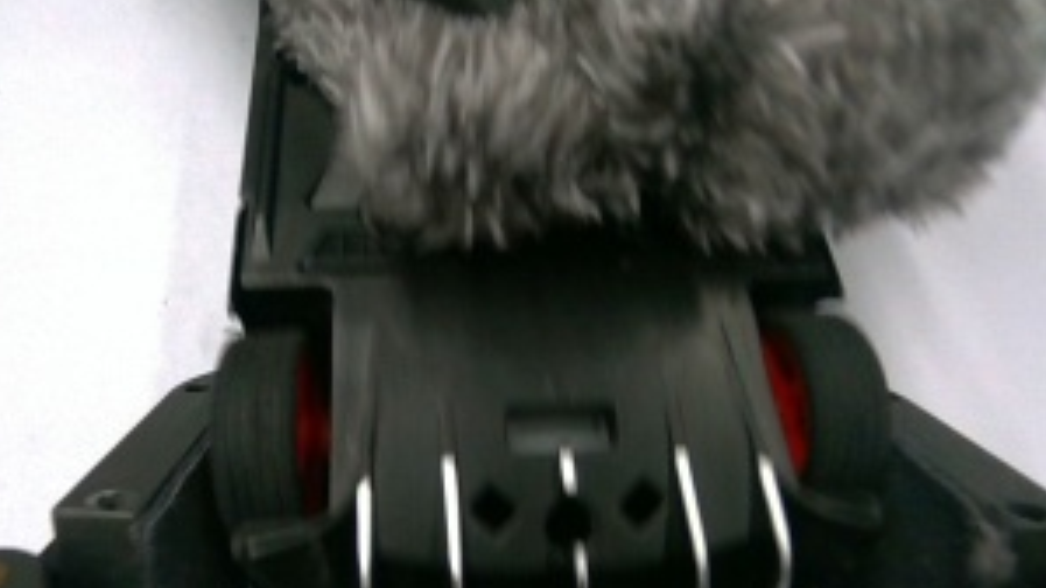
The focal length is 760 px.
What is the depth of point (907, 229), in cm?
12.8
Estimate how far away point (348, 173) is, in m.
0.079
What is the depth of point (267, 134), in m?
0.081
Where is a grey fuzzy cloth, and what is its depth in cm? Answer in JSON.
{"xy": [746, 89], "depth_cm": 6.6}
